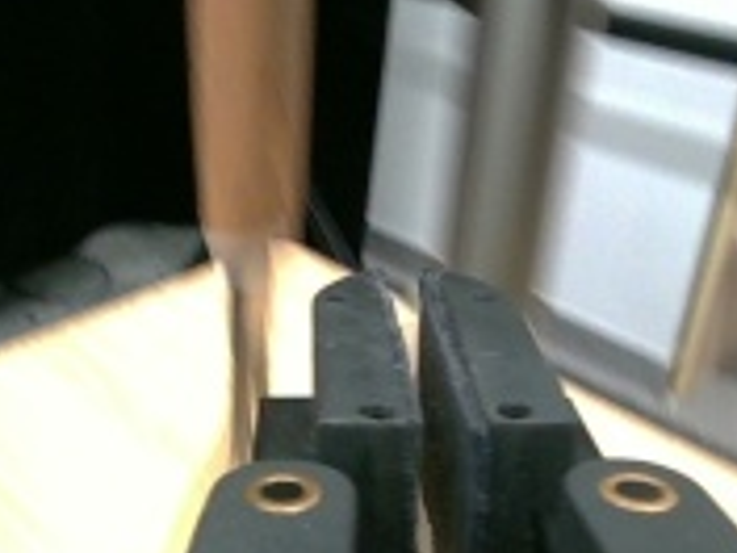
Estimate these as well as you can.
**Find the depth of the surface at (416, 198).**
around 1.93 meters

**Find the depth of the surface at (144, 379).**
around 0.61 meters

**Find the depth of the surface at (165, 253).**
around 1.92 meters

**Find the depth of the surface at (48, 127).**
around 1.59 meters

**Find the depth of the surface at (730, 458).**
around 1.51 meters

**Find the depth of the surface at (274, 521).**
around 0.06 meters

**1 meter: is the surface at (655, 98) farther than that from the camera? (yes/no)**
yes

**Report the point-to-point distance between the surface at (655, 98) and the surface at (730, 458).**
around 0.60 meters

